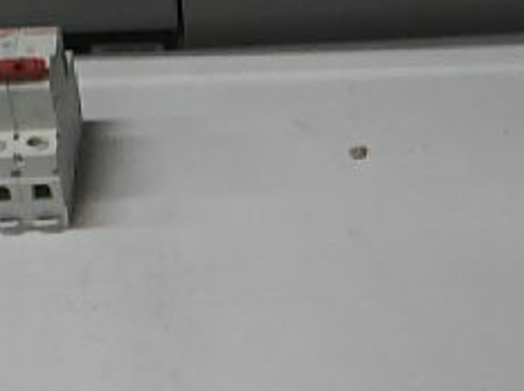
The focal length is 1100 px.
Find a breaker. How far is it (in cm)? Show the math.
Location: (25, 102)
Opposite edges: (19, 30), (30, 227)
Size in pixels = √((30 − 19)² + (227 − 30)²) = 197 px
Physical size ≈ 8.4 cm
Distance from the camera = focal length × physical size ÷ size in pixels = 1100 × 8.4 ÷ 197 = 46.9 cm
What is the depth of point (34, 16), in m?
0.564
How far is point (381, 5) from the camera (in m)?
0.564
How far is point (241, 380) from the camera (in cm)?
41.3
